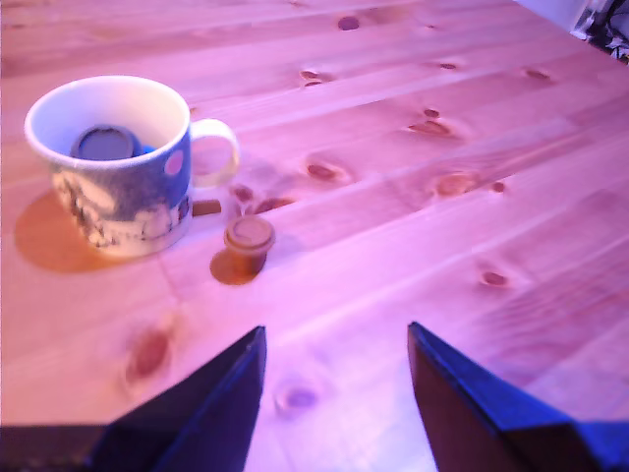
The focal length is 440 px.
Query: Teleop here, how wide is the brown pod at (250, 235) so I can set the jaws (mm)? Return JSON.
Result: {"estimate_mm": 28}
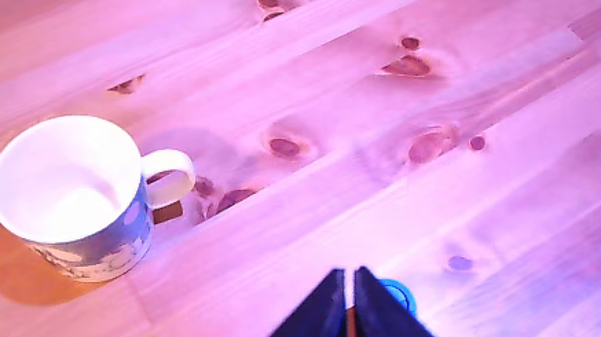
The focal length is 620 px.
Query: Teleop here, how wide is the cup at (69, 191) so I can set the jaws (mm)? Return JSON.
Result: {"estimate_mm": 99}
